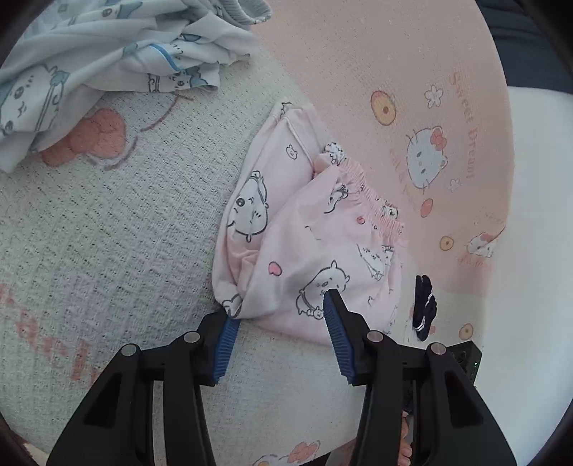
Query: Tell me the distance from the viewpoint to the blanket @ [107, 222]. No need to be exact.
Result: 8 centimetres
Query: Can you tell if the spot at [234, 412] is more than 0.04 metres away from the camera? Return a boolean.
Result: true
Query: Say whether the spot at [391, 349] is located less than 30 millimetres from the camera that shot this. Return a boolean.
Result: false
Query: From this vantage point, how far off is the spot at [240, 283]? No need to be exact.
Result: 11 centimetres
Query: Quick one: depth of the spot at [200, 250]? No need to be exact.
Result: 11 centimetres
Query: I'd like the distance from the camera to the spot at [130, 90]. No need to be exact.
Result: 8 centimetres
